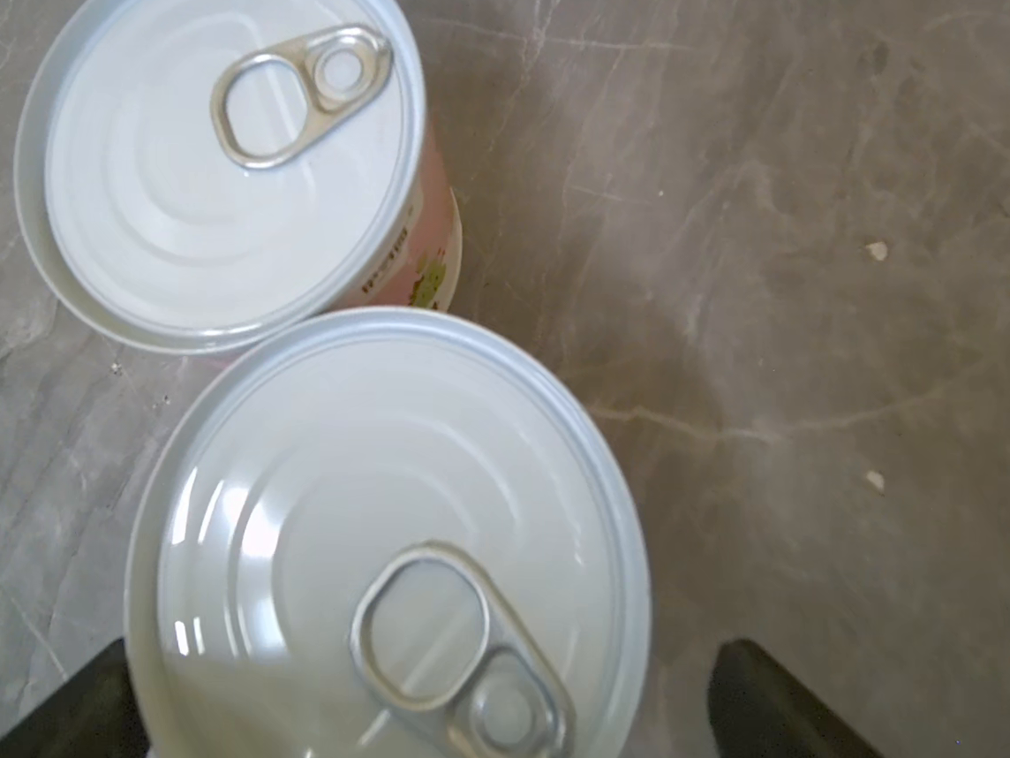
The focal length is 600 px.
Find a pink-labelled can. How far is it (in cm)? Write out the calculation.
Pixel: (237, 193)
Endpoints: (15, 182), (426, 100)
Apparent size = √((426 - 15)² + (182 - 100)²) = 419 px
Physical size ≈ 7.5 cm
Distance from the camera = focal length · physical size / apparent size = 600 · 7.5 / 419 = 10.7 cm
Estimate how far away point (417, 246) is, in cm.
11.1
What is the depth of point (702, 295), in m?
0.146
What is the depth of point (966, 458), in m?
0.130
